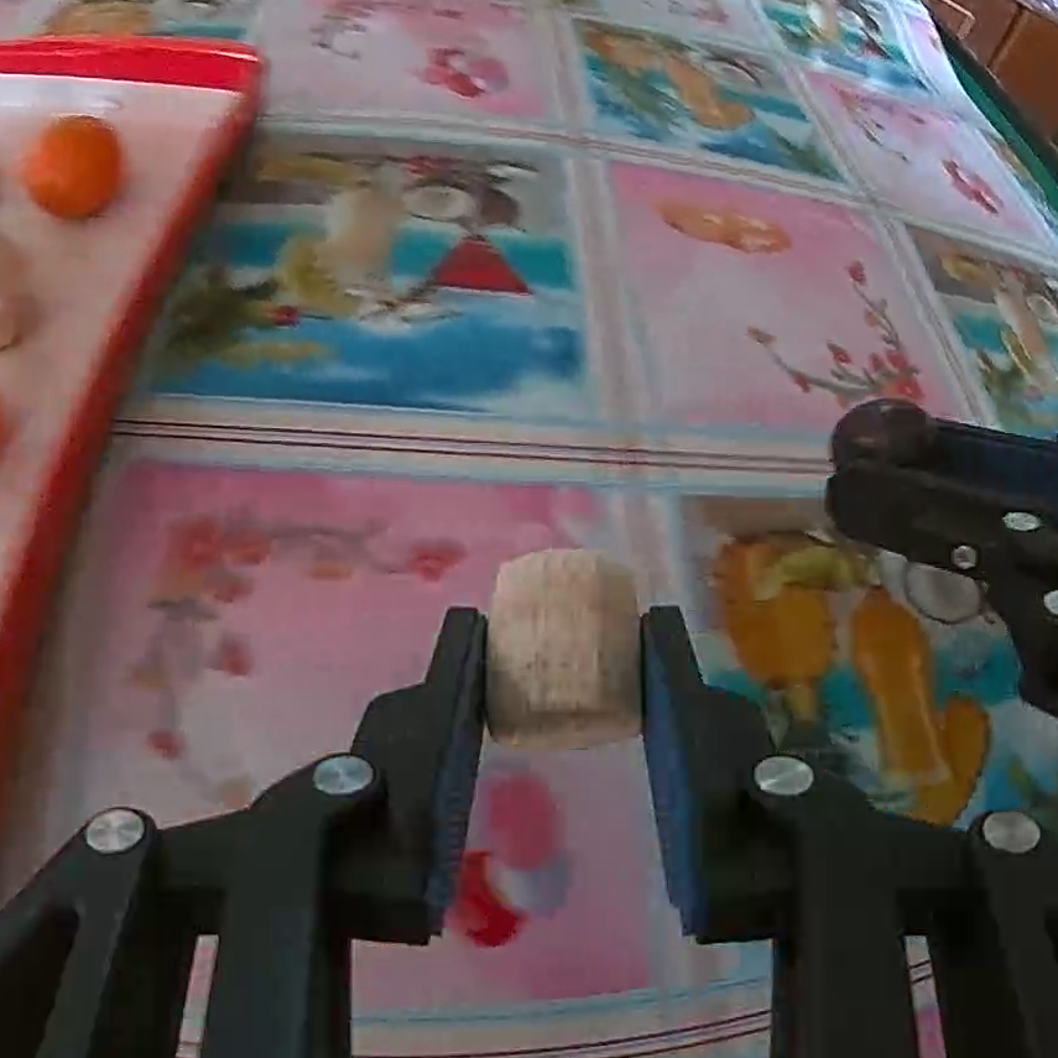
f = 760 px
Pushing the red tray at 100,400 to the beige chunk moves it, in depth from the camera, closer
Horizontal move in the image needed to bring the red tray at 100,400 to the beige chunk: right.
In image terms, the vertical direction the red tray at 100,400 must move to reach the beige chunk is down.
